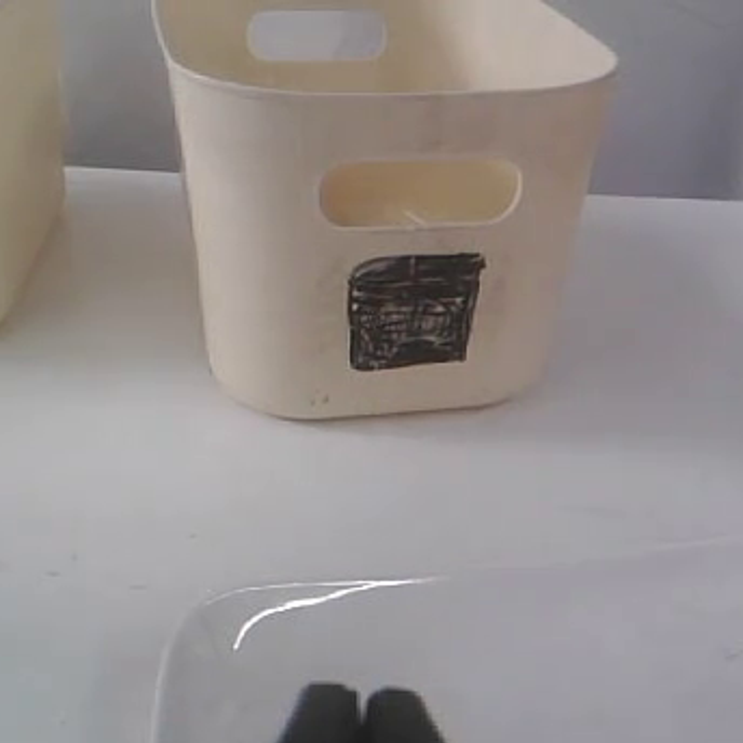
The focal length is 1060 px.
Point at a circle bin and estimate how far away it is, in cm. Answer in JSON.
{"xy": [389, 199], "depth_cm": 58.8}
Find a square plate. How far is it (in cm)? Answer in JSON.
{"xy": [716, 735], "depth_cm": 33.6}
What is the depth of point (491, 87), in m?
0.56
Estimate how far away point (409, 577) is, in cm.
38.9
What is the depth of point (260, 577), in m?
0.40
